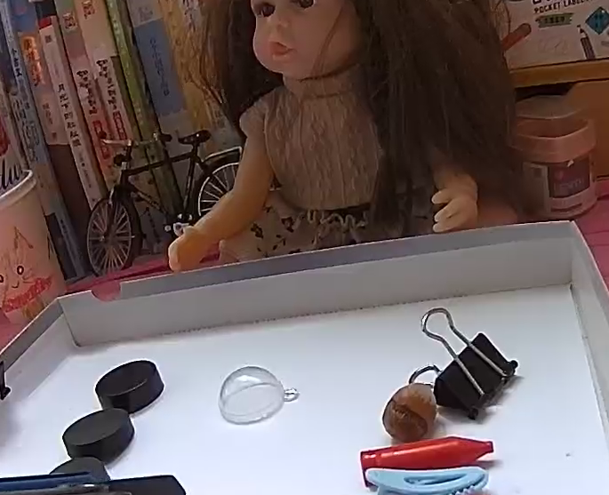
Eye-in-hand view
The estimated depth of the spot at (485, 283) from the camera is 32.2 cm.
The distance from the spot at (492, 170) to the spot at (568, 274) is 7.8 cm.
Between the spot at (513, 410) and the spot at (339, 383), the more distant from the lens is the spot at (339, 383).
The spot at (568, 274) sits 30.9 cm from the camera.
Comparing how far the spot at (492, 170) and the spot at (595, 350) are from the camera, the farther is the spot at (492, 170).
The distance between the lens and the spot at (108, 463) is 27.1 cm.
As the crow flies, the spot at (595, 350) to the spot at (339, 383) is 11.0 cm.
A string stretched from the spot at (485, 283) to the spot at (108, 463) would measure 19.9 cm.
